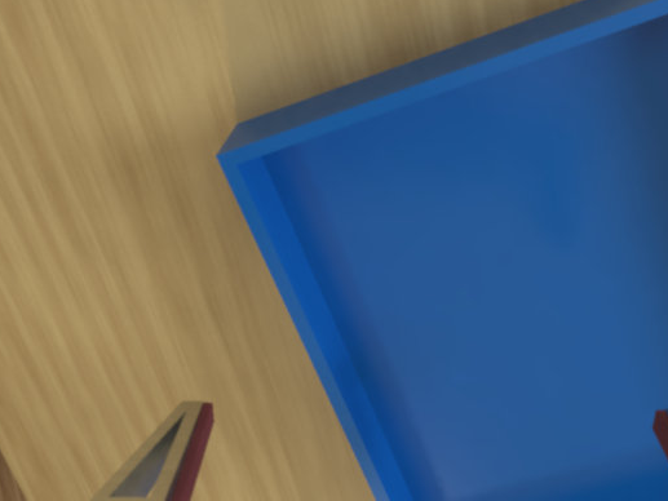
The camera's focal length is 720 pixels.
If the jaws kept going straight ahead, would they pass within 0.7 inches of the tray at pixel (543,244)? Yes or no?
No
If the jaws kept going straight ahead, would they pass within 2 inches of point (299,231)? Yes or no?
Yes
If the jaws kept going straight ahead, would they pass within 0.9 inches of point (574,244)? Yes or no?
No
